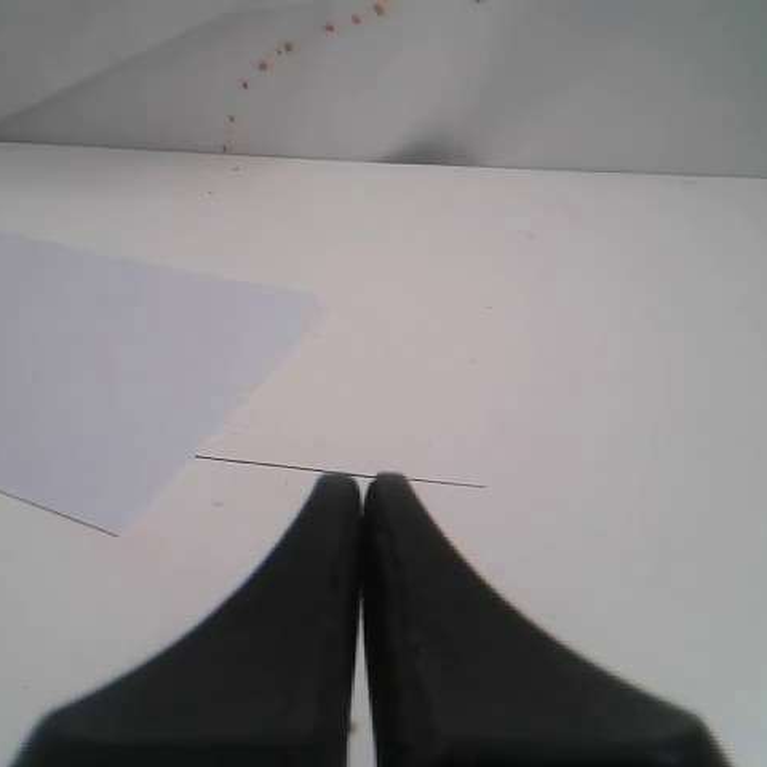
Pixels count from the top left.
The arm's lateral step to align the jaws with the paper near <55, 374> is 163 mm left.
Looking through the camera, the paper near <55, 374> is about 443 mm away.
